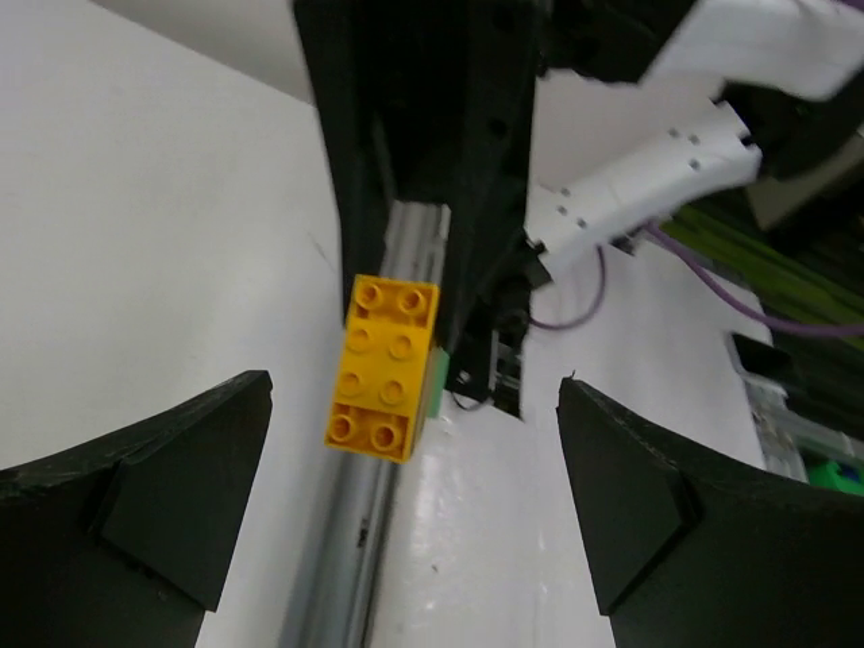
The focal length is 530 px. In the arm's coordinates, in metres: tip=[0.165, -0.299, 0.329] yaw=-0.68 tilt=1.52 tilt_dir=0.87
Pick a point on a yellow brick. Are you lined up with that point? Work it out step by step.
Yellow brick: at (380, 394)
Where the gripper would land if lowered straight down: (362, 446)
Error right in the picture: about 0.001 m
Error up in the picture: about 0.015 m
Picture right, in the arm's axes = (cos(yaw), sin(yaw)) = (cos(-0.68), sin(-0.68)) = (0.778, -0.629)
Picture up, in the arm's axes = (-sin(yaw), cos(yaw)) = (0.629, 0.778)
Move = error right * picture right + error up * picture up = 0.001 * (0.778, -0.629) + 0.015 * (0.629, 0.778) = (0.010, 0.011) m
Target = tip + move = (0.165, -0.299) + (0.010, 0.011) = (0.175, -0.288) m
Distance to move = sqrt(0.010^2 + 0.011^2) = 0.015 m
Lined up (within 0.02 m)? 0.015 < 0.02, so yes
